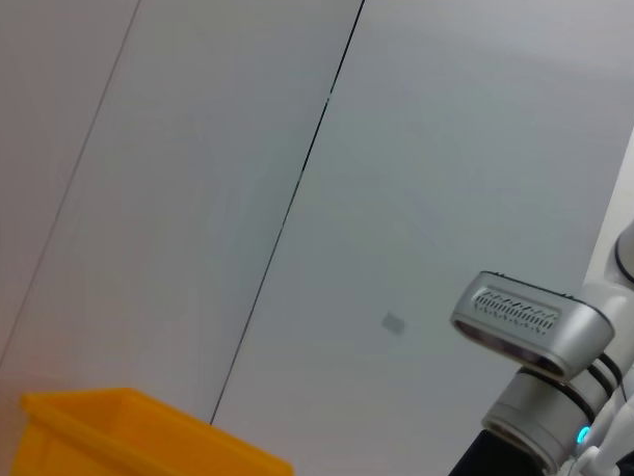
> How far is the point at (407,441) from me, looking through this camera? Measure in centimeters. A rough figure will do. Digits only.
80
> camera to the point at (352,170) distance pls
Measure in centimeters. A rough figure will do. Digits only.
88
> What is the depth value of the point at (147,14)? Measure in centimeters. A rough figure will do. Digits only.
55
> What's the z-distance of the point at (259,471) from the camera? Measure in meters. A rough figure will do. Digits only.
0.55
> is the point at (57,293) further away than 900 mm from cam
no
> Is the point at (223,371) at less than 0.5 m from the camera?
no
